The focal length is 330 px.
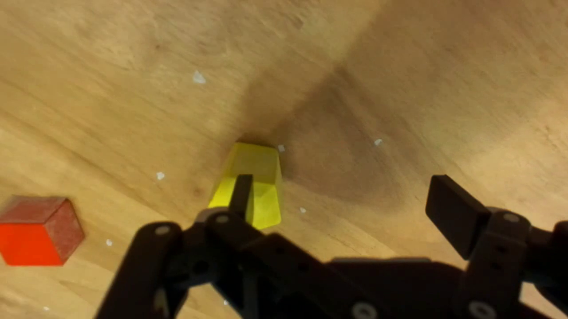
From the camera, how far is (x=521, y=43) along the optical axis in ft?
0.56

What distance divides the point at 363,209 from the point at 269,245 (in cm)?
14.9

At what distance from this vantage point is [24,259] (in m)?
0.21

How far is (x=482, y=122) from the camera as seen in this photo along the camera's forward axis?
0.637 ft

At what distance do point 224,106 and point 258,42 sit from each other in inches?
1.65

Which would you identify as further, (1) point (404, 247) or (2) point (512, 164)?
(1) point (404, 247)

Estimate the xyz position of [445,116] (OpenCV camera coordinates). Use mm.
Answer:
(95, -26, 193)

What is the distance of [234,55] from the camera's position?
0.17 m

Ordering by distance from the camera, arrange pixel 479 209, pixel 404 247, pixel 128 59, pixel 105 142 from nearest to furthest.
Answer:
pixel 479 209 < pixel 128 59 < pixel 105 142 < pixel 404 247

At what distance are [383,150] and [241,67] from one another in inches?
3.94

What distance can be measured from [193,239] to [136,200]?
133mm

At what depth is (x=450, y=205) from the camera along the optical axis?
14.0cm

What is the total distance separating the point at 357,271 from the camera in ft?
0.30

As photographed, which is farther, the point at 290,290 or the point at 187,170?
the point at 187,170

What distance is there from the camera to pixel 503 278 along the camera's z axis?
3.12 inches

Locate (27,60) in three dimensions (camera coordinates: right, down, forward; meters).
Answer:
(-0.140, -0.054, 0.177)

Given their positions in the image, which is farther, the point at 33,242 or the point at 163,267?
the point at 33,242

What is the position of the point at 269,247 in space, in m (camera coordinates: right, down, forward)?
(-0.004, 0.024, 0.091)

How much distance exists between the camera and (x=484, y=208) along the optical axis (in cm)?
12.7

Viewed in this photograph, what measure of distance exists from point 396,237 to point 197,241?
0.17 meters

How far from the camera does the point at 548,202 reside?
0.730 feet

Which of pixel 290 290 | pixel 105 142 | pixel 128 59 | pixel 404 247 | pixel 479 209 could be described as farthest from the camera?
pixel 404 247

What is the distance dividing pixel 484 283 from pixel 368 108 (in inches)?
5.09
